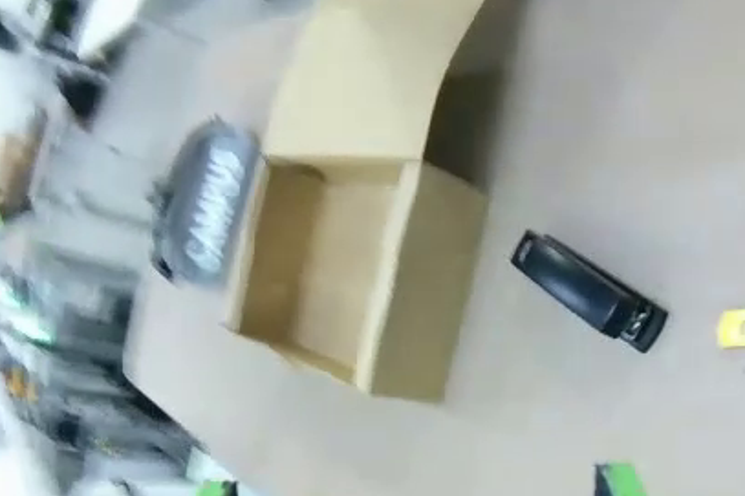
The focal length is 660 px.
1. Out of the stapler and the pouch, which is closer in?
The stapler is closer to the camera.
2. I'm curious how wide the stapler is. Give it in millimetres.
roughly 32 mm
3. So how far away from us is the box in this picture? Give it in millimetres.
About 672 mm.
